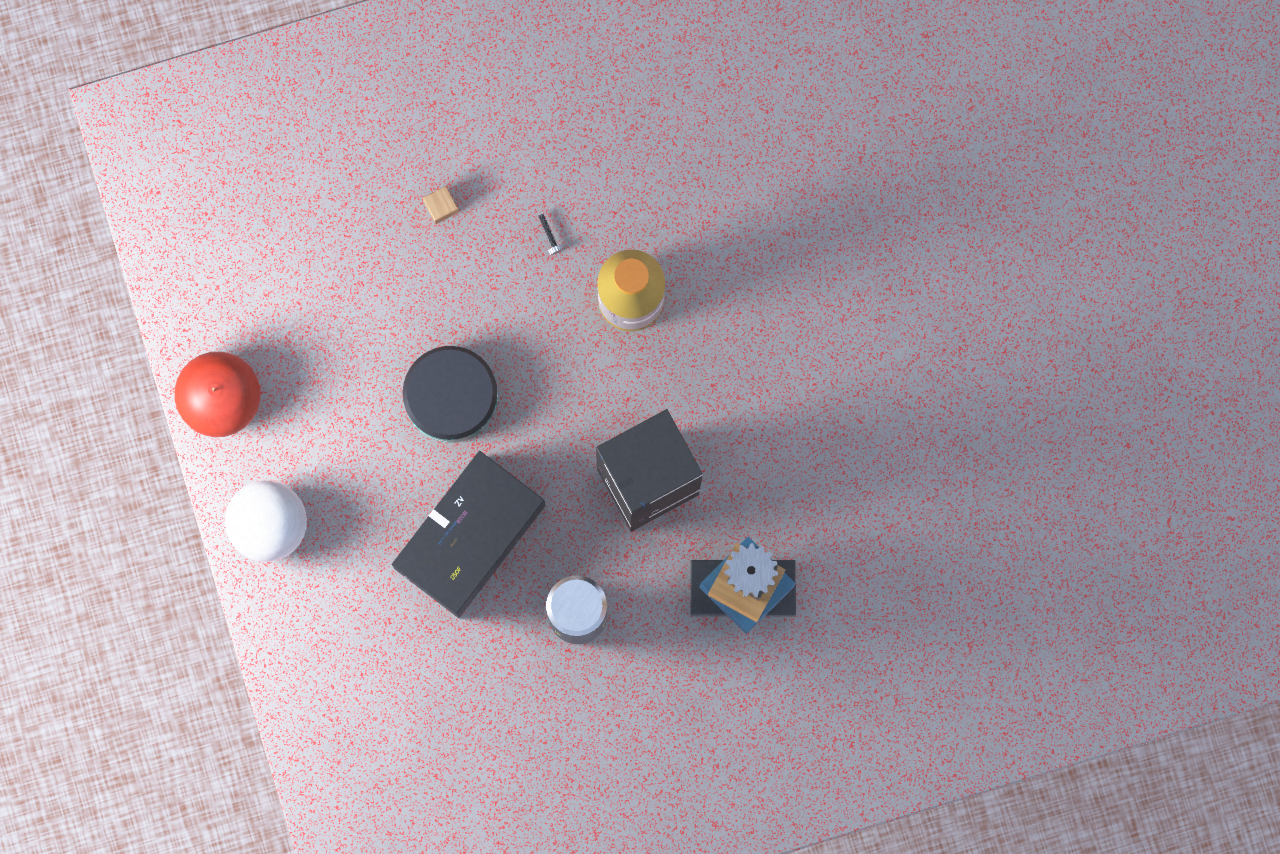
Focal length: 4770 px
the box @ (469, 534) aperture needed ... 8 centimetres.
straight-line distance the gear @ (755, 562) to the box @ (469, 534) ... 28 centimetres.
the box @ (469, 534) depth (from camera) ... 424 centimetres.
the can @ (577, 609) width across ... 5 centimetres.
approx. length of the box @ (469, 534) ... 13 centimetres.
